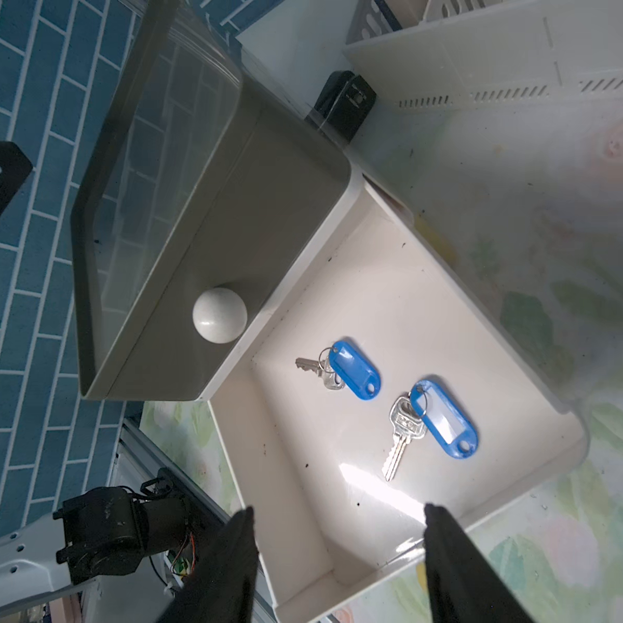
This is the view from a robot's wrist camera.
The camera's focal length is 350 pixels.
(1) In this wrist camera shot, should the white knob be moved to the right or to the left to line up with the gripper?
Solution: right
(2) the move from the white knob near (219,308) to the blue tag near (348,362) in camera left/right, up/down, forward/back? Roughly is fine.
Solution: right by 0.07m, down by 0.03m, forward by 0.06m
